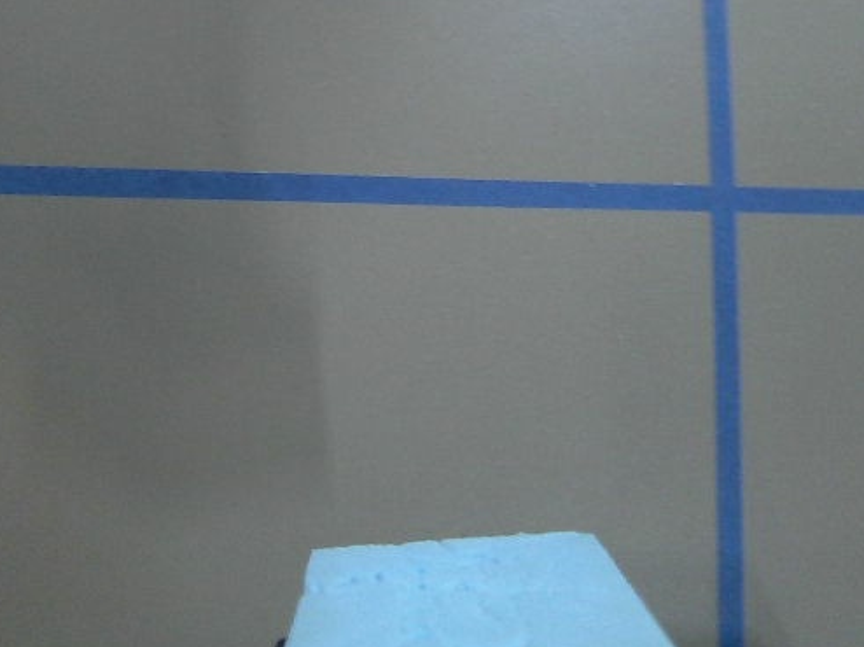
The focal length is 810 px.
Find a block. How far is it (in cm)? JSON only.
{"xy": [525, 593], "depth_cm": 14.1}
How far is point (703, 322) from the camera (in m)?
0.301
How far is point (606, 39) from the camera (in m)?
0.306
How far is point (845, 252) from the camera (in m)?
0.312
